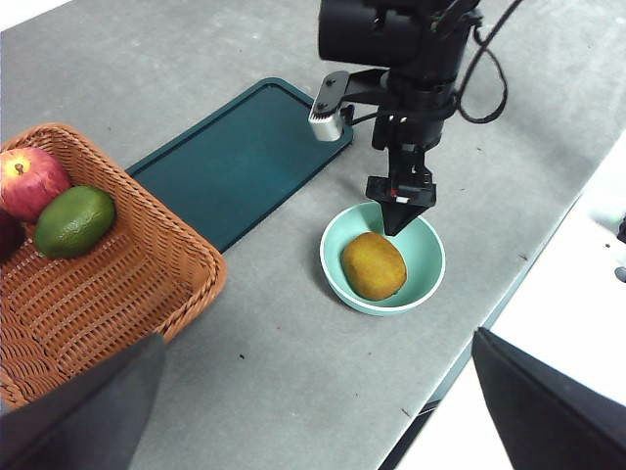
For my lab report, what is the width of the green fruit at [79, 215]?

roughly 56 millimeters

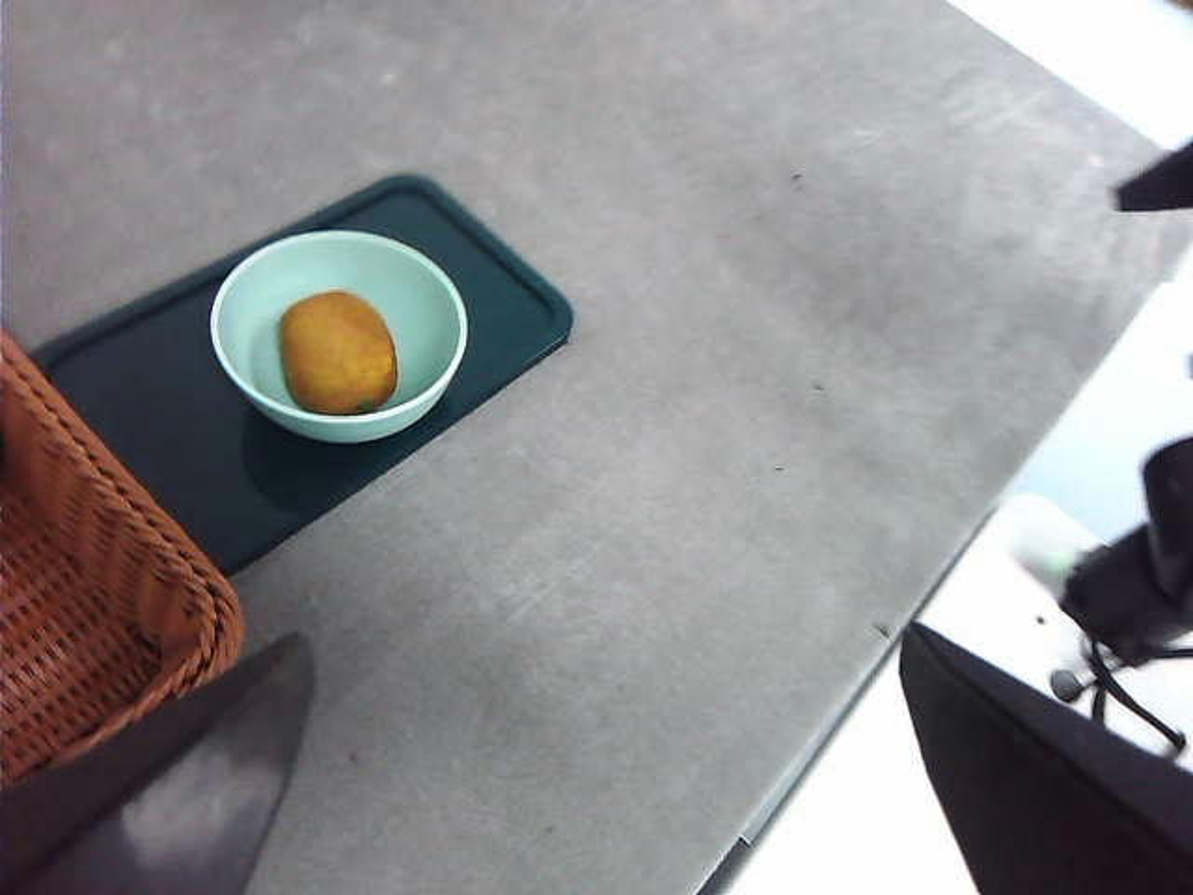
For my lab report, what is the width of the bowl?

roughly 122 millimeters

